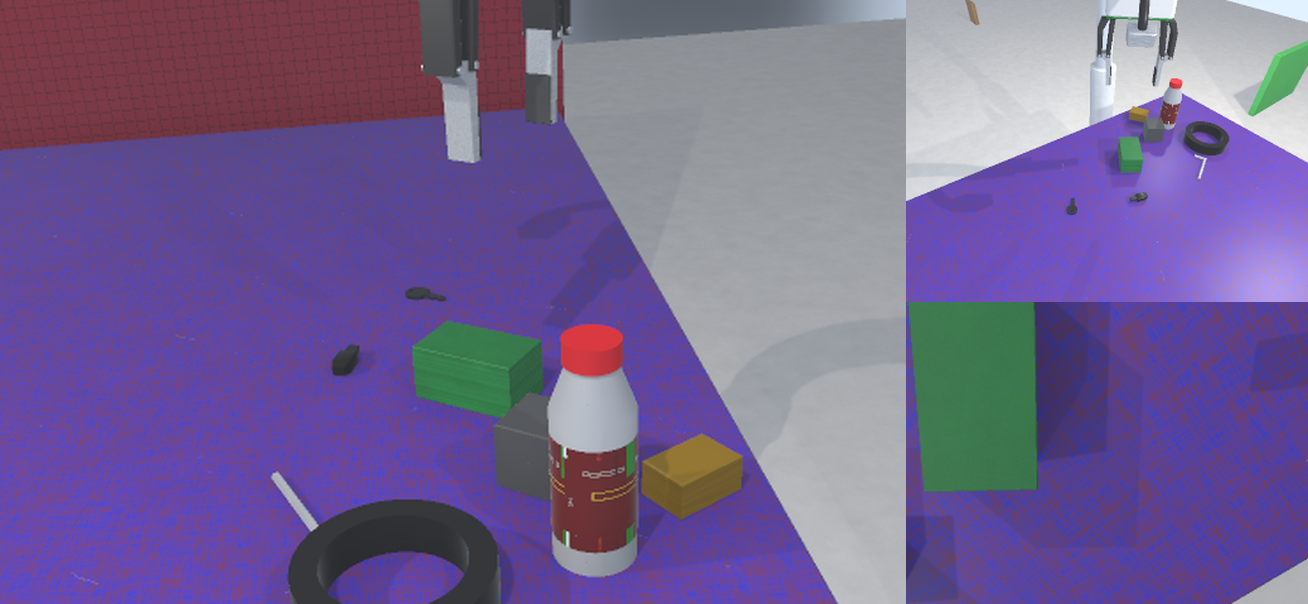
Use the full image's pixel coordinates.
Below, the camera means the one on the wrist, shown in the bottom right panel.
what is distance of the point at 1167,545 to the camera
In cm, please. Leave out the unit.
30.8
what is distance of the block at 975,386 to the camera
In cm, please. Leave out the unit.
23.8
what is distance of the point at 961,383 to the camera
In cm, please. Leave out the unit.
23.7
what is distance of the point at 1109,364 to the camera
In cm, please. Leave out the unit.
28.2
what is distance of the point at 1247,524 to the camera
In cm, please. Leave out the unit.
31.0
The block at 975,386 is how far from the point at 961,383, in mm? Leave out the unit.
5
